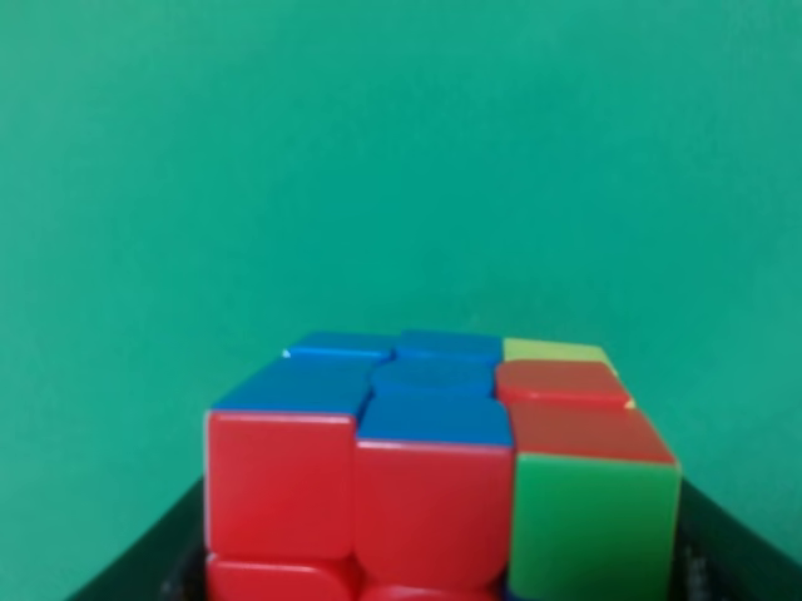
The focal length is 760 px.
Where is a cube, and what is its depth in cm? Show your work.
Pixel: (597, 475)
Edge pixels: (514, 501), (677, 503)
Apparent span = √((677 − 514)² + (503 − 501)²) = 163 px
Physical span ≈ 1.8 cm
Distance from the camera = focal length × physical span ÷ apparent span = 760 × 1.8 ÷ 163 = 8.4 cm
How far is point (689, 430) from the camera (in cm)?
16.0
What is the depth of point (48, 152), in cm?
15.9
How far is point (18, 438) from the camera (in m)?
0.172
